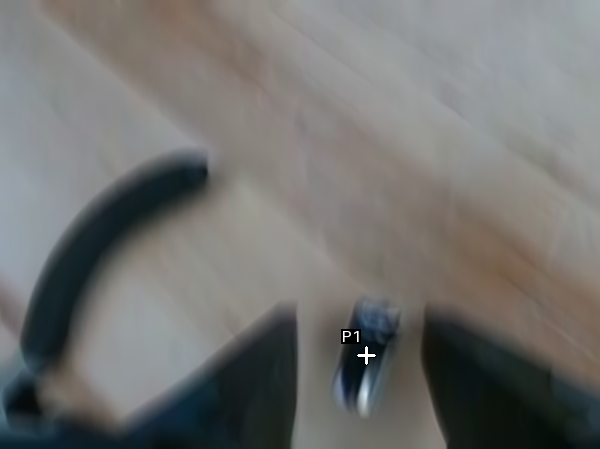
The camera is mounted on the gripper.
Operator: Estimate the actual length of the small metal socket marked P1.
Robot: about 0.024 meters
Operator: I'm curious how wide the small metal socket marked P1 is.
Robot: about 0.010 meters
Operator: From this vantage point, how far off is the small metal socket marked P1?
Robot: about 0.109 meters
